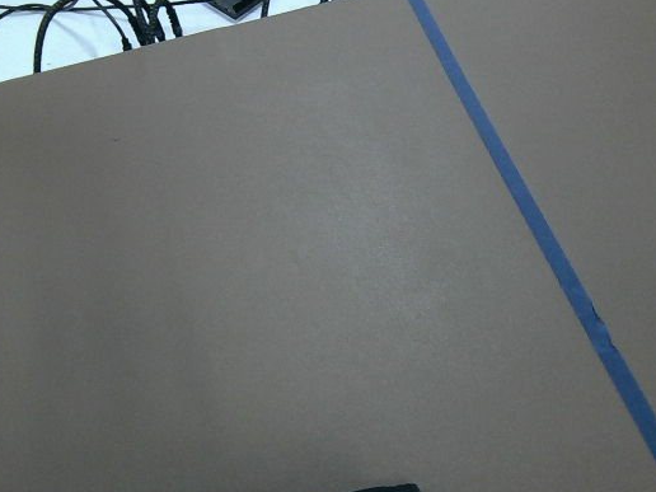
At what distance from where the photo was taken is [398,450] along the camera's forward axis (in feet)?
0.85

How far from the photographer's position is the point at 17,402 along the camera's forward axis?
278mm

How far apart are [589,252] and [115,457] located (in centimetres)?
25.1

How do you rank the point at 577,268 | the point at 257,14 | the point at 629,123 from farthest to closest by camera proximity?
1. the point at 257,14
2. the point at 629,123
3. the point at 577,268

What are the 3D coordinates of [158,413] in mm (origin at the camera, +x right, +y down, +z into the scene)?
(-80, 79, 272)

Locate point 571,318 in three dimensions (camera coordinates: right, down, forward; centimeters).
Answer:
(11.7, 3.5, 28.7)

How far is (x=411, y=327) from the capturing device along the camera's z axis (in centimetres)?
28.8

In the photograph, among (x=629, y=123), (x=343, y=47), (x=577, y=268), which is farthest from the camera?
(x=343, y=47)

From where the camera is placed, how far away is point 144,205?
335 mm

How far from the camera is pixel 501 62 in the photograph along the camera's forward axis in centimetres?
37.9

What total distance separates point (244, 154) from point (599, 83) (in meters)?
0.22

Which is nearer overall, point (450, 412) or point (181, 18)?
point (450, 412)

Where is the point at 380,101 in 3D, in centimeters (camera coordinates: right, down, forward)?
(3.3, -9.0, 36.8)

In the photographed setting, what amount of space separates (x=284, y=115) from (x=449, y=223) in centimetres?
12.5

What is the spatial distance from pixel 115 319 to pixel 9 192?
0.12 meters

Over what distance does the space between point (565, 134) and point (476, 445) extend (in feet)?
0.62

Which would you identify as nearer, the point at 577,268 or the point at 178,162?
the point at 577,268

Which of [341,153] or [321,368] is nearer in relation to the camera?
[321,368]

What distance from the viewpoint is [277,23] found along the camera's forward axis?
41.1 centimetres

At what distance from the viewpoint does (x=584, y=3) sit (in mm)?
403

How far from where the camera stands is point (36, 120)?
0.38m

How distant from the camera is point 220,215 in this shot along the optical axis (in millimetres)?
328

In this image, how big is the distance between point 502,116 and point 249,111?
0.15 metres
